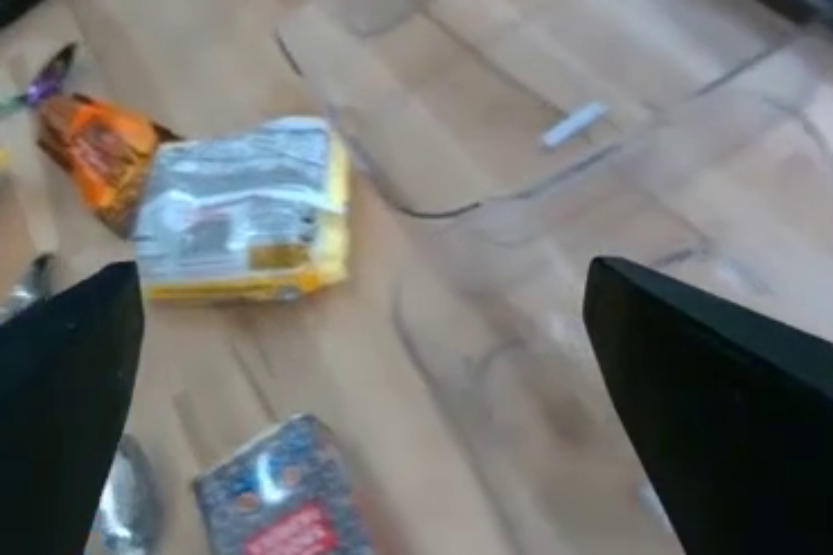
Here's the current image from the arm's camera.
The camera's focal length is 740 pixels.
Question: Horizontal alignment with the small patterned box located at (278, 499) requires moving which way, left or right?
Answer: left

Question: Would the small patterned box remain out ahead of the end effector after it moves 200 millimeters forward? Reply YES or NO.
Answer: NO

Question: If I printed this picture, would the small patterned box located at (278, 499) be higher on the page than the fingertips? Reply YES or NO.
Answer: NO

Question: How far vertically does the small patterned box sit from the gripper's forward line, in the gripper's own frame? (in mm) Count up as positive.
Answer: -187

